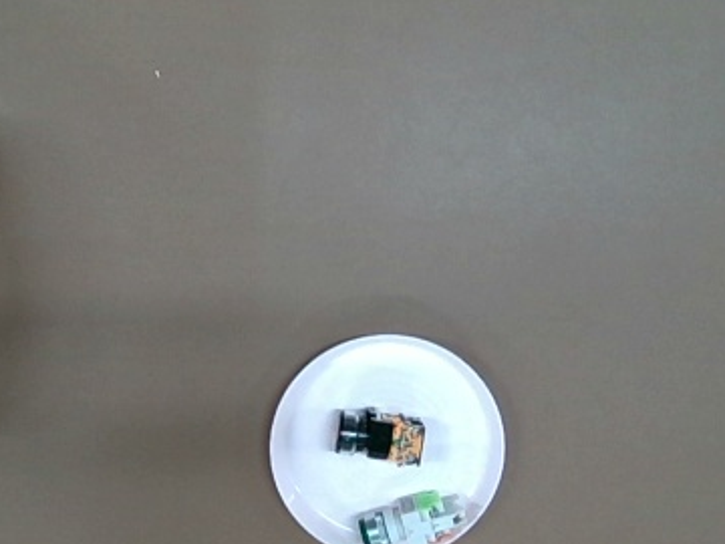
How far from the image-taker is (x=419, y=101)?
0.604 meters

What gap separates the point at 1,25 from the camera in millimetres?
590

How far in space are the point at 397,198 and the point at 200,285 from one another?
0.168 m

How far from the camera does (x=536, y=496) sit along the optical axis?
0.629 m

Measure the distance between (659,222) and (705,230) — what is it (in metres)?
0.036

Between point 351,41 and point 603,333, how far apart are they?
11.67 inches

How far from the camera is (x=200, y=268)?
0.609 m

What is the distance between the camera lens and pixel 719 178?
0.615 meters

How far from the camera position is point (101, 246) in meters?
0.605

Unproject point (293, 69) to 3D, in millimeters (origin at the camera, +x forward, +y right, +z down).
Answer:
(600, -53, -152)

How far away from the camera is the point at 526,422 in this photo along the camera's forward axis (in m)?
0.624

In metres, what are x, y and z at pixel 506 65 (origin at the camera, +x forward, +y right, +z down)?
(0.604, 0.107, -0.153)

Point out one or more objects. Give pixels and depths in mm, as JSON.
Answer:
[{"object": "pink plate", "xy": [319, 454], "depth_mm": 617}]

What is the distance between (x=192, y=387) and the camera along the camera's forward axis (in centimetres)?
61.5

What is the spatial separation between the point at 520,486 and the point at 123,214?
0.384 meters
